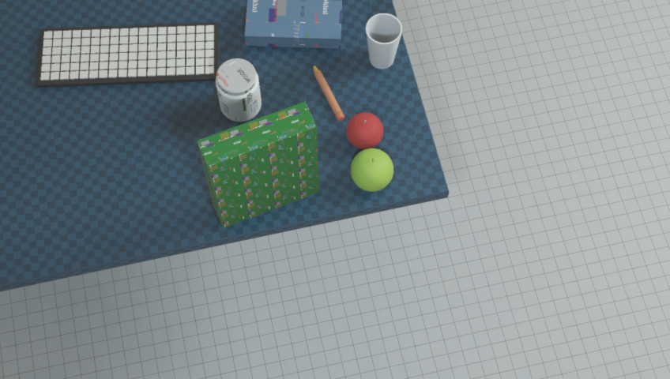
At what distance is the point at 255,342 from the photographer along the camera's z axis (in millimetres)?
2561

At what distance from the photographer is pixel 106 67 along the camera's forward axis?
84.67 inches

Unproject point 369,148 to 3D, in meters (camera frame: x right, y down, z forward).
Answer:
(0.065, -0.079, 2.068)

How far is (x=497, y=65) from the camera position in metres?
2.870

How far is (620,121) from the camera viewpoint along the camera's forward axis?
2.803 meters

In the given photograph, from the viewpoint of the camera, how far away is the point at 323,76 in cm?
214.9

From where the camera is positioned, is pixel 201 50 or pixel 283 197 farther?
pixel 201 50

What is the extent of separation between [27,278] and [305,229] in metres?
0.849

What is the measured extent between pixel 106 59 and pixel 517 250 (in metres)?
1.104

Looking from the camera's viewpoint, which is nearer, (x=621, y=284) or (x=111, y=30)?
(x=111, y=30)

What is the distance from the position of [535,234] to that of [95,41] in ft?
3.815

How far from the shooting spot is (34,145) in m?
2.099

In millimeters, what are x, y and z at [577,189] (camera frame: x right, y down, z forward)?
(605, 1, 2724)

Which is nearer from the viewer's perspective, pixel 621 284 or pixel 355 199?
pixel 355 199

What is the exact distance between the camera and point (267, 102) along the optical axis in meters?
2.139

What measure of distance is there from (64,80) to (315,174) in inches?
21.84

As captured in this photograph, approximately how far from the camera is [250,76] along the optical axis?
79.90 inches
